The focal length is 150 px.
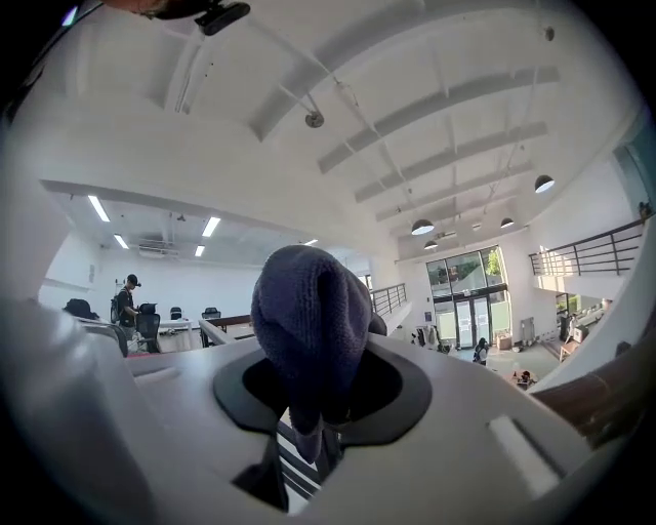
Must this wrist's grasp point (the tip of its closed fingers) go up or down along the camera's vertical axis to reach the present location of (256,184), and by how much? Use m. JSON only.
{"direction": "up", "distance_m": 1.049}

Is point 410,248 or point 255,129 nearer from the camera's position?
point 255,129

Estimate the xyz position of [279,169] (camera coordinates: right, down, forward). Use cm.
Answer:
(-74.9, -139.6, 211.3)

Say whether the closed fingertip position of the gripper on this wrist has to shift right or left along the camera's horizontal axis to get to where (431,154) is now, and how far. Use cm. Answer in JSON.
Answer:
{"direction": "right", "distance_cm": 219.3}

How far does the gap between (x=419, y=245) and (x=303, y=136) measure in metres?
5.906

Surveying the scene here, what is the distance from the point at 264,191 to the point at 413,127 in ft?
8.781

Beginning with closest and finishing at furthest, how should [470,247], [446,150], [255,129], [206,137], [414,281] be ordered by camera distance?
[206,137], [255,129], [446,150], [470,247], [414,281]

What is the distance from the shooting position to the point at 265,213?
181.2cm

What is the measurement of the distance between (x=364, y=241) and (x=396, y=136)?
2.533 metres

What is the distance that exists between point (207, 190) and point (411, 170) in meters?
3.816

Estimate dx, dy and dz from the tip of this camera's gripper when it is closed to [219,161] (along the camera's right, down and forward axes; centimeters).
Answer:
(-127.8, -123.1, 131.8)

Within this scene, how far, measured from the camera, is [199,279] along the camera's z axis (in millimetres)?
4937

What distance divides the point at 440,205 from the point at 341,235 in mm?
3740

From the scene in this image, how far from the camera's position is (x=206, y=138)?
128.9 cm

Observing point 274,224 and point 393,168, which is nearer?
point 274,224

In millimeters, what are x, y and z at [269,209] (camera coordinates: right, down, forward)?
(-759, -656, 1862)

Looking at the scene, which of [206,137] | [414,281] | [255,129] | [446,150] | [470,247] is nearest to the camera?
[206,137]

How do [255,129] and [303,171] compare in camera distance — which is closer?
[255,129]

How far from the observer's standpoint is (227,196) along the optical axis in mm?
1450

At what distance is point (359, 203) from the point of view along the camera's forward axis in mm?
4026

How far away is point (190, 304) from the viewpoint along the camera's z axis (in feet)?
14.844

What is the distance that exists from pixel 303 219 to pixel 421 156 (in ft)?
9.426

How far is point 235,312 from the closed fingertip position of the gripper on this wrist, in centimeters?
708.7

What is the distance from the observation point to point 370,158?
2709mm

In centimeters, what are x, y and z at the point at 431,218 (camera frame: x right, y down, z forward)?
(361.3, -147.0, 475.6)

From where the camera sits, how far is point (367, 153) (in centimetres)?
256.7

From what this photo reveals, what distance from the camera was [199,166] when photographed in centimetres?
123.5
